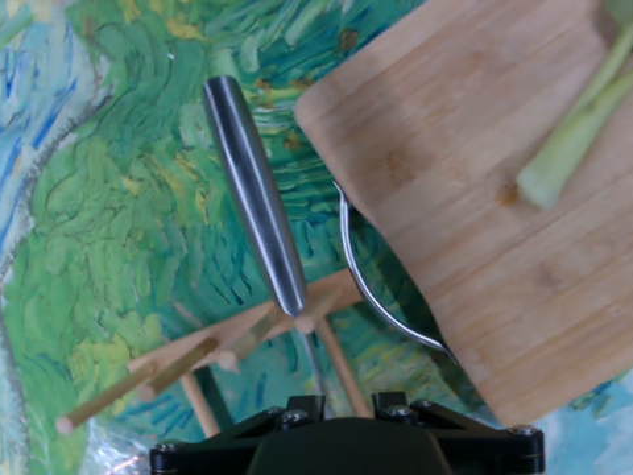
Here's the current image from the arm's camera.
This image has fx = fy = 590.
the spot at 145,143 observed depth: 38.3 centimeters
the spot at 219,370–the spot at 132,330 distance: 6.3 centimeters
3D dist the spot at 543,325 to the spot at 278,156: 18.7 centimeters
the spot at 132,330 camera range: 40.1 centimeters
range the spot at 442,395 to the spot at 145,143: 24.3 centimeters
